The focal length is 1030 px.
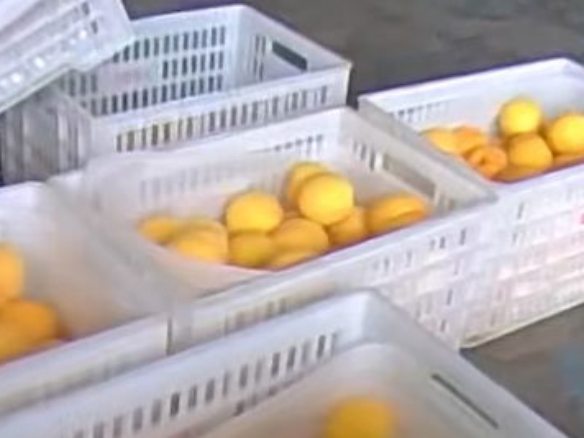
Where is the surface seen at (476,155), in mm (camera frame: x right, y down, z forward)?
(279, -96, 1541)

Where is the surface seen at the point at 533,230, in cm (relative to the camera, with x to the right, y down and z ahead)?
(32.4, 1.6, 136.7)

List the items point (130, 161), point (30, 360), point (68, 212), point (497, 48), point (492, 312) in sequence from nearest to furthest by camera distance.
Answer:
point (30, 360), point (68, 212), point (130, 161), point (492, 312), point (497, 48)

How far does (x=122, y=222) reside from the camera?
1158mm

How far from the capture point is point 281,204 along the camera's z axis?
4.575ft

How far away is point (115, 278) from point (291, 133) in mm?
452

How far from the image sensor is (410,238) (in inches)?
46.91

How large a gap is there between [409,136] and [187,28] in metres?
0.58

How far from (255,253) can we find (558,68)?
2.181 ft

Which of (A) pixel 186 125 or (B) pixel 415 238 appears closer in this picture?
(B) pixel 415 238

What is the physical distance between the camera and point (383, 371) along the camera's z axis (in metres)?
1.06

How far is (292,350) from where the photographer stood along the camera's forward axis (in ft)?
3.40

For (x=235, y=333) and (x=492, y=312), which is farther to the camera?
(x=492, y=312)

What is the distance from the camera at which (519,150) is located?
1.54 metres

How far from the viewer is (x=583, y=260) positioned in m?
1.46

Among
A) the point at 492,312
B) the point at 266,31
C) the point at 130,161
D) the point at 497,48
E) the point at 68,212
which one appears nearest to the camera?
the point at 68,212

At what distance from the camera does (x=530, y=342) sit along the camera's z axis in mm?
1419

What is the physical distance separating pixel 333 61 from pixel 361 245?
0.53 meters

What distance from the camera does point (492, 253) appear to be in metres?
1.34

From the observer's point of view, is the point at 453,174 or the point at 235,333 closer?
the point at 235,333

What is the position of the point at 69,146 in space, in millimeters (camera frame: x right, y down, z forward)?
(-297, -98, 1402)

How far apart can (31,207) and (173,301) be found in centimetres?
21.3

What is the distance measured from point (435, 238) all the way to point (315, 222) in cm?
19.1
